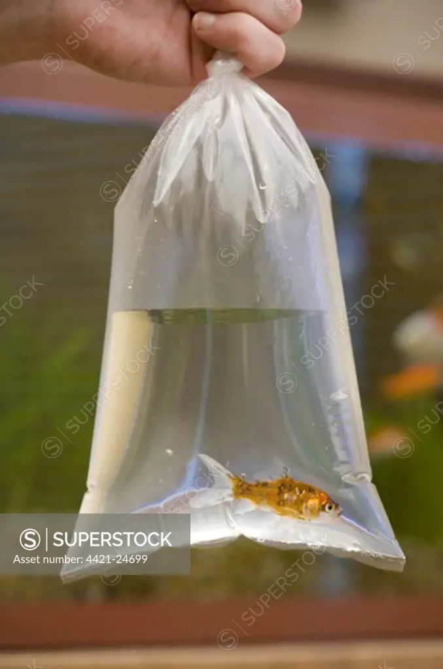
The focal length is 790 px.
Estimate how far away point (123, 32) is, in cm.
48.9
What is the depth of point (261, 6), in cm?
45.5
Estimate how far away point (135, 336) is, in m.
0.448
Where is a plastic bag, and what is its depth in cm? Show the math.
Position in the image: (233, 340)
Edges: (210, 66), (258, 540)
Size in the image = √((258 − 210)² + (540 − 66)²) = 476 px
True size ≈ 27.0 cm
Distance from the camera = focal length × true size ÷ size in the image = 790 × 27.0 ÷ 476 = 44.8 cm
